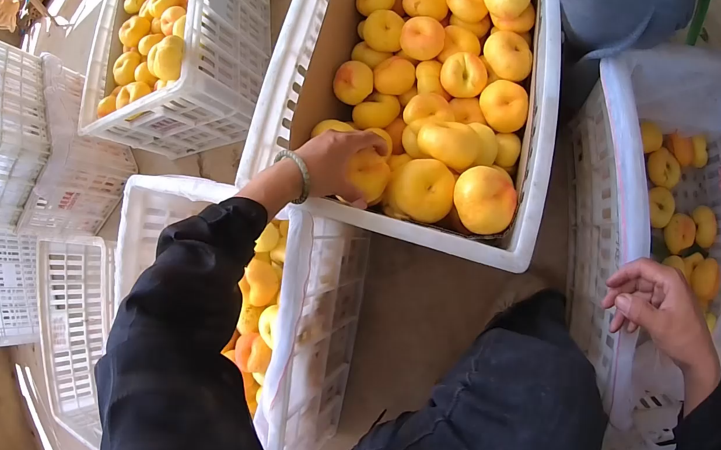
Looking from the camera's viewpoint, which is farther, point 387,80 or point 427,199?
point 387,80

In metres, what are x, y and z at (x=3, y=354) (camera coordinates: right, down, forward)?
(-2.142, 0.866, 1.241)

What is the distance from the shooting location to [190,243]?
0.924 feet

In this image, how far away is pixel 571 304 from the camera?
1.757 feet

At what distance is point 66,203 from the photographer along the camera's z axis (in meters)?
0.75

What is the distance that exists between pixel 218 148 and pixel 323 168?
57.2 centimetres

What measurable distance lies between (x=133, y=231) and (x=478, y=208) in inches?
21.00

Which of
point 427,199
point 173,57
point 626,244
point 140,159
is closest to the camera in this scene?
point 626,244

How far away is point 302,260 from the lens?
1.340 feet

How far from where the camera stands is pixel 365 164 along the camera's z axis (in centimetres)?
43.7

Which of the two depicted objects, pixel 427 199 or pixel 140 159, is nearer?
pixel 427 199

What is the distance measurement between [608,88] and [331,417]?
73.2 cm

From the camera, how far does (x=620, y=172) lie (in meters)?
0.30

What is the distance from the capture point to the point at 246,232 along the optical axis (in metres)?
0.31

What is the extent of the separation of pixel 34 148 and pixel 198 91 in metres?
0.51

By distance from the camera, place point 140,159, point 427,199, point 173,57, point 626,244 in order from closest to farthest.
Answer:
point 626,244
point 427,199
point 173,57
point 140,159

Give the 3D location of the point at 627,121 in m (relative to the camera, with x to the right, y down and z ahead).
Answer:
(0.288, -0.102, 0.290)

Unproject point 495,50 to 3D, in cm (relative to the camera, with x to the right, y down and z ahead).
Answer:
(20.2, -24.6, 44.6)

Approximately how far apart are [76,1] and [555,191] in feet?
7.37

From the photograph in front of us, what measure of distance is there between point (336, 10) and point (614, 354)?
1.953 feet

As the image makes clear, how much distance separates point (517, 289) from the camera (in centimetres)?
56.3

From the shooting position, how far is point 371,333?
66.7 cm
